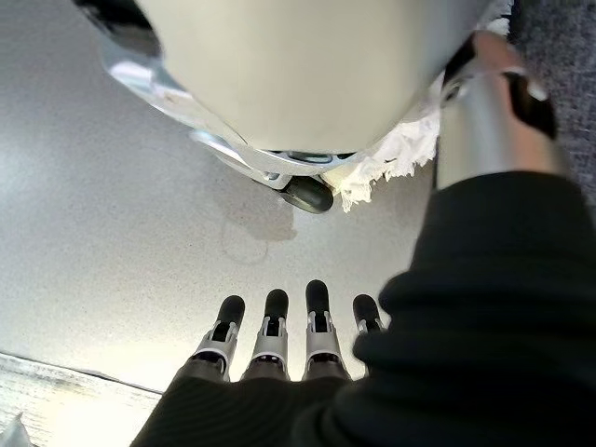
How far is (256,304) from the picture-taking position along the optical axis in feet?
1.846

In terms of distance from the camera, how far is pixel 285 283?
564mm

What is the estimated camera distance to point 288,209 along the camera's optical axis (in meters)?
0.564

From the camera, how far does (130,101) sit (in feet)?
1.836

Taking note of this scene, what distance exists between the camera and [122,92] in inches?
22.02

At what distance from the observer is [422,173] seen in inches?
21.86

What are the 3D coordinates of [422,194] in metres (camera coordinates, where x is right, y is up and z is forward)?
(0.246, 0.066, 0.558)

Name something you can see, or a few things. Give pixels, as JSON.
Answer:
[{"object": "fringe", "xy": [396, 159]}]

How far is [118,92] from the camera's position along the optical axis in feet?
1.835

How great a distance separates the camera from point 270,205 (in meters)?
0.564
